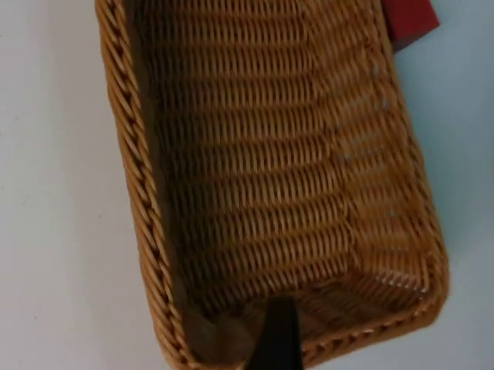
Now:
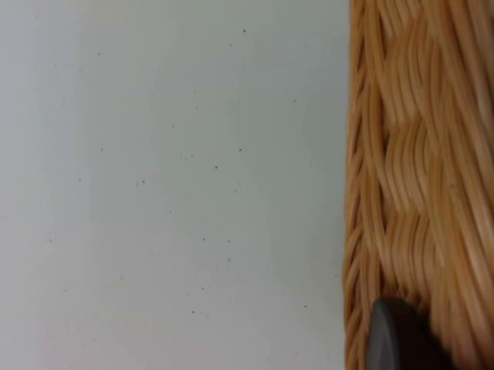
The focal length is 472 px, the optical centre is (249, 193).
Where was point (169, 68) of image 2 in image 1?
out of view
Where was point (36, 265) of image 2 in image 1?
out of view
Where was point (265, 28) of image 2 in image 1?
[20, 26]
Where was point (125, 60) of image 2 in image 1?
out of view
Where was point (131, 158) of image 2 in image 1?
out of view
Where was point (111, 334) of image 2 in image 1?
out of view
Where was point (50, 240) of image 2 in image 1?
out of view
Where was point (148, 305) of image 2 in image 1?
out of view
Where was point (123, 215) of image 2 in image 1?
out of view
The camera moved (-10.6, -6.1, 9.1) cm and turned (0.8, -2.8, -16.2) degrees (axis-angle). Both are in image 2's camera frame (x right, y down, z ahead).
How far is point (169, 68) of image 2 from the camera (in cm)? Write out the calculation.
In image 1: out of view, so can't triangulate
Estimated depth ≈ 21.2 cm
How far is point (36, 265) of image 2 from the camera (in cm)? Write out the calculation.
In image 1: out of view, so can't triangulate
Estimated depth ≈ 18.6 cm
